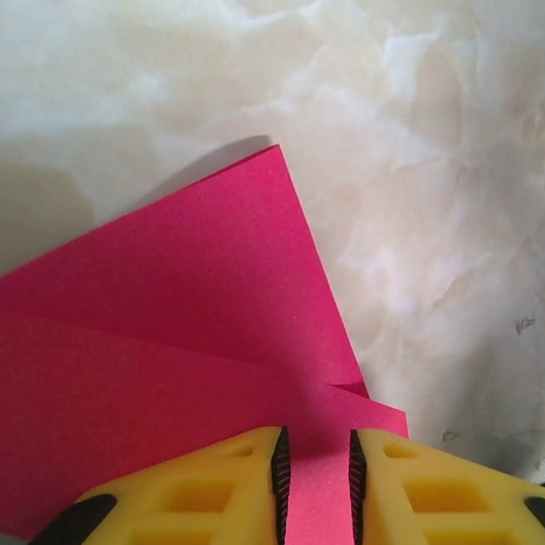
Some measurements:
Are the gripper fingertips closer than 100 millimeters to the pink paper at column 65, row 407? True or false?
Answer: True.
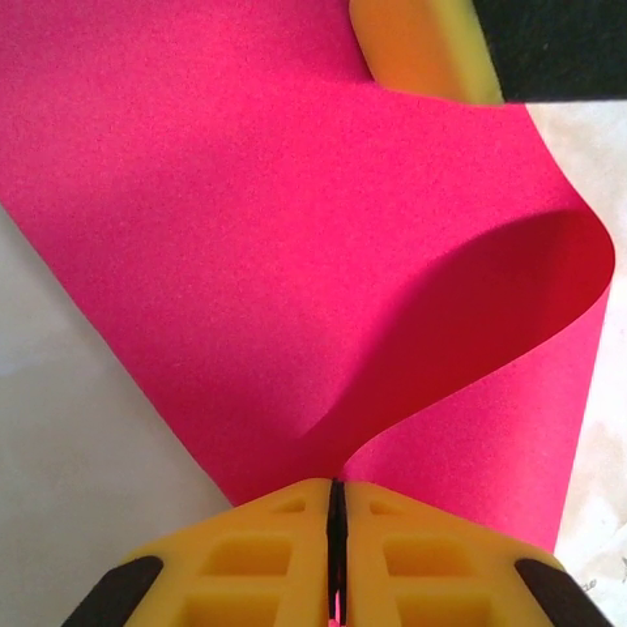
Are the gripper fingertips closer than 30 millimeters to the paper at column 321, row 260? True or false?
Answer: False.
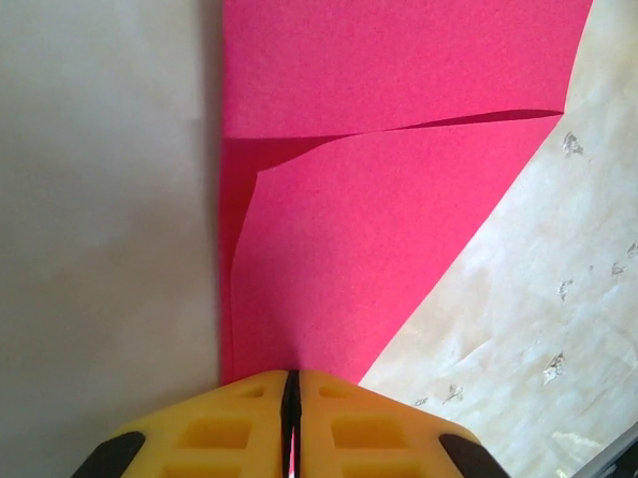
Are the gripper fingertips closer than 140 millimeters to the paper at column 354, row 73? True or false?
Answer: True.
